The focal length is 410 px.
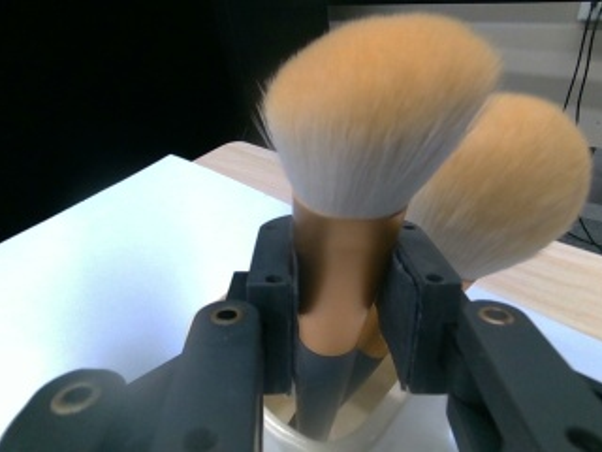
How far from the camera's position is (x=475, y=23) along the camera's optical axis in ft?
3.90

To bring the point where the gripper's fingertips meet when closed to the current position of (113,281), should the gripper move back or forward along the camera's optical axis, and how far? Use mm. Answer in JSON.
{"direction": "forward", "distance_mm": 236}

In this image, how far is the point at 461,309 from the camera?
7.3cm

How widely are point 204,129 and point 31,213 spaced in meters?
0.46

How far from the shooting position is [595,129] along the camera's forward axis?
114.0cm

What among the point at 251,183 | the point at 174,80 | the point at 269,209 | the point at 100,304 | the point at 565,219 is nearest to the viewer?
the point at 565,219

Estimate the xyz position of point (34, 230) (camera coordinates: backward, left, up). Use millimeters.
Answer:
(-441, 289, -5)

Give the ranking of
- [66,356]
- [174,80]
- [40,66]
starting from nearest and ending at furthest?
[66,356] < [40,66] < [174,80]

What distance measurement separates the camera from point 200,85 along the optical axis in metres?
1.06

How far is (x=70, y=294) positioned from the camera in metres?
0.34

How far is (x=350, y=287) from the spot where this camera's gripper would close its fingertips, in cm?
2.4

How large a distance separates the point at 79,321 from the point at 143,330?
0.197 ft

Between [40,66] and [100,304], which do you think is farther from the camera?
[40,66]

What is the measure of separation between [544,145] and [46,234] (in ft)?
1.53

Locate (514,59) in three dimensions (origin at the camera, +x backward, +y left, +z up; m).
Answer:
(-1.171, -0.616, 0.481)

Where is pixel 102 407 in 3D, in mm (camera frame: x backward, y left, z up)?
(-54, 26, -24)

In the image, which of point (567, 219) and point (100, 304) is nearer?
point (567, 219)

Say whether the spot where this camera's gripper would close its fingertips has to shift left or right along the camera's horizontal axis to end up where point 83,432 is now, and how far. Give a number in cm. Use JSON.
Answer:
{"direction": "left", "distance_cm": 3.5}

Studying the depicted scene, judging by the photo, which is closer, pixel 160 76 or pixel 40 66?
pixel 40 66

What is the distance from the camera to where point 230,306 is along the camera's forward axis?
0.237 ft

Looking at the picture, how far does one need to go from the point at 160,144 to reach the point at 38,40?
0.34 m

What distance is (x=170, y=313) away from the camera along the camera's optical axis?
308 millimetres

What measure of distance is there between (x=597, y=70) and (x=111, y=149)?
1248mm

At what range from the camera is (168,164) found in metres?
0.52

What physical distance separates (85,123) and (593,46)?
1.26m

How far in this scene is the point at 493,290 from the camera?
30.1cm

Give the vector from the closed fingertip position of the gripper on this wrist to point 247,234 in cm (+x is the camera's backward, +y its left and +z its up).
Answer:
(-25.9, 5.7, -0.1)
